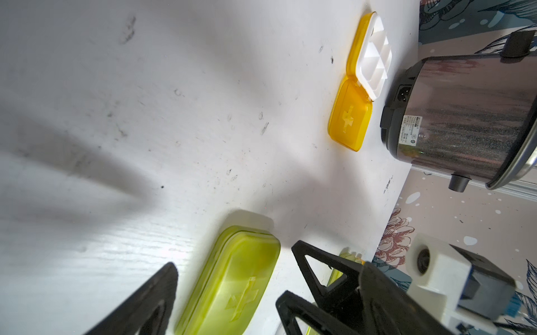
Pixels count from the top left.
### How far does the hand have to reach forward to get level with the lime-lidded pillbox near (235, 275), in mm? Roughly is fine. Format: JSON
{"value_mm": 35}

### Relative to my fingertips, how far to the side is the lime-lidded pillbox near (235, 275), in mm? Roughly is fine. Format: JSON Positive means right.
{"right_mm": -25}

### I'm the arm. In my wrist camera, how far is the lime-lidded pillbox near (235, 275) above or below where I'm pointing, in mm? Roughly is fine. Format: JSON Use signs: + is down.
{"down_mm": 55}

